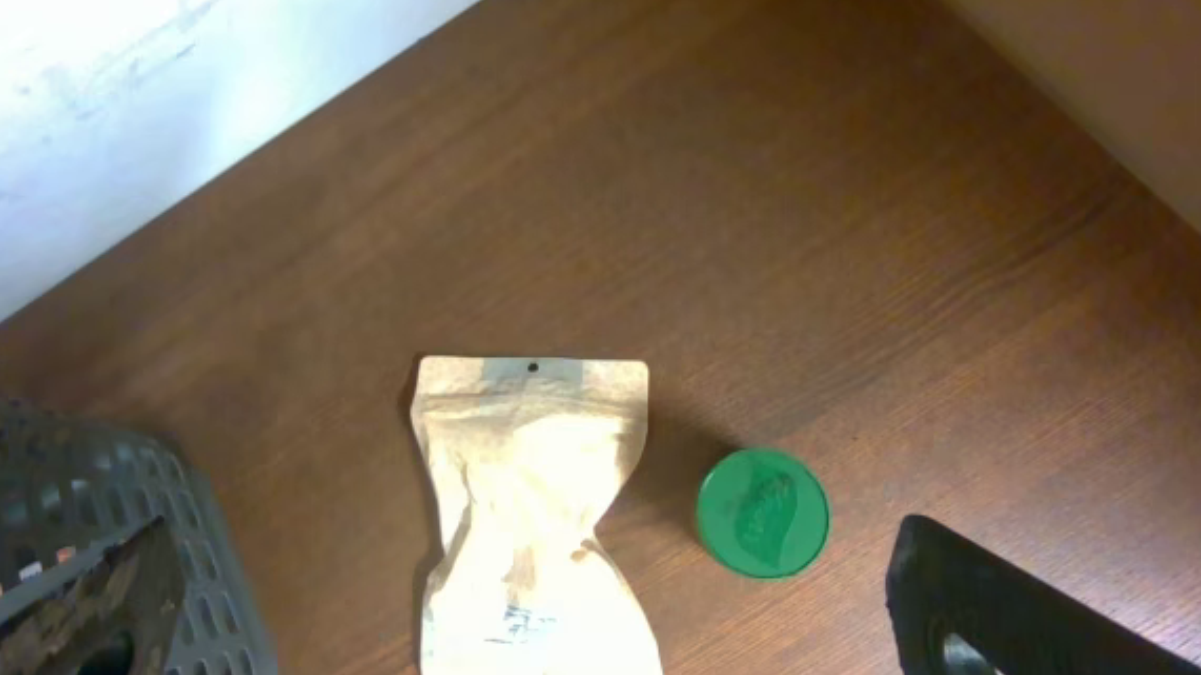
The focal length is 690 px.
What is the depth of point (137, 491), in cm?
40.4
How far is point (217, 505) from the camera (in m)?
0.488
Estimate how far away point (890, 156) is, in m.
0.473
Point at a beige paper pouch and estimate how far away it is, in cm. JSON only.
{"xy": [531, 423], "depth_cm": 43.0}
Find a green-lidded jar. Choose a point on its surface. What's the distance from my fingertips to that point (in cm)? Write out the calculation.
Where the fingertips would meet: at (539, 553), depth ~ 9.5 cm
Green-lidded jar: at (764, 516), depth ~ 34.7 cm
Ahead = object depth - fingertip depth = 34.7 - 9.5 = 25.2 cm
Right of the fingertips ~ 11.4 cm
Down from the fingertips ~ 7.4 cm
Straight-line distance = sqrt(ahead**2 + right**2 + down**2) = sqrt(25.2**2 + 11.4**2 + 7.4**2) = 28.6 cm
